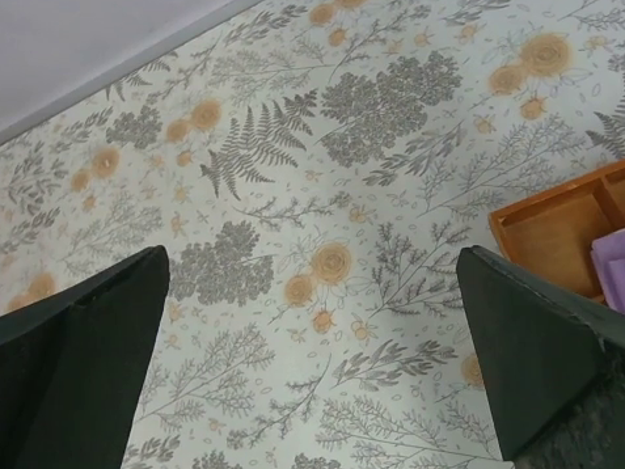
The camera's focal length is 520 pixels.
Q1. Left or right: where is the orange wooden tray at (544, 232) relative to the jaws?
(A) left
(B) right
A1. B

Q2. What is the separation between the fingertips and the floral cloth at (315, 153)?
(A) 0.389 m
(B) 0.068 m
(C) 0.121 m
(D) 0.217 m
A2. A

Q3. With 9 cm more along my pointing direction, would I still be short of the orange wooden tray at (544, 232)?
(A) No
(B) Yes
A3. B

